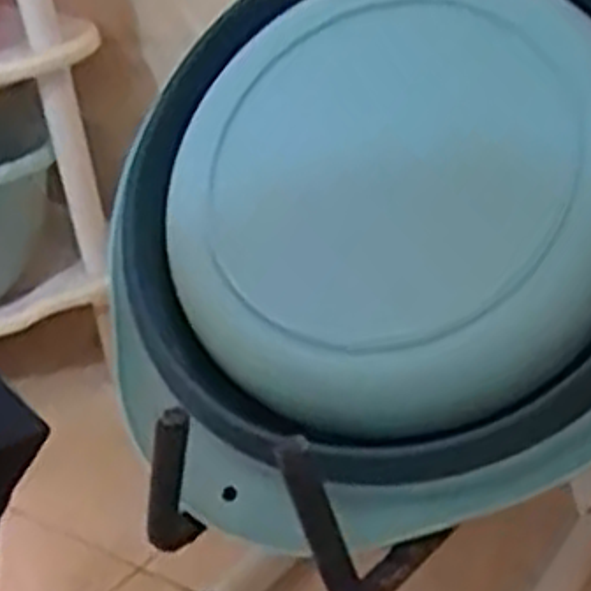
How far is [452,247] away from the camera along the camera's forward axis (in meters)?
0.694

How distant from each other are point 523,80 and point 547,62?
2.4 centimetres

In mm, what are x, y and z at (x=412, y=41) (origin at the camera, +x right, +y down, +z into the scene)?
(70, -151, 707)

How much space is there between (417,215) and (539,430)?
18.2 centimetres

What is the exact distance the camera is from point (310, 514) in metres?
0.559

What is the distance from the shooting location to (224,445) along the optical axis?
64.3 cm

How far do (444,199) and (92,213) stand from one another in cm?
38.9

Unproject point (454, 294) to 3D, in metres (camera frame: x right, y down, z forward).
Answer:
(0.095, 0.000, 0.694)

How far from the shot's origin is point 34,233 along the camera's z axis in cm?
111.7

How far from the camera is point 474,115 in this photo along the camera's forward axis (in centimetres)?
66.9

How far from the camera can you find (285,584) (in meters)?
0.766

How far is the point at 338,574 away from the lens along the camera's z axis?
56.6cm

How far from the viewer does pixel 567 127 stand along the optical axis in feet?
1.966

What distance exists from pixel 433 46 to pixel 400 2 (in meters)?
0.040

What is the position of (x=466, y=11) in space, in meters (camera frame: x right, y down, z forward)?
(0.096, -0.158, 0.661)

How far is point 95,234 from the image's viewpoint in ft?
3.251
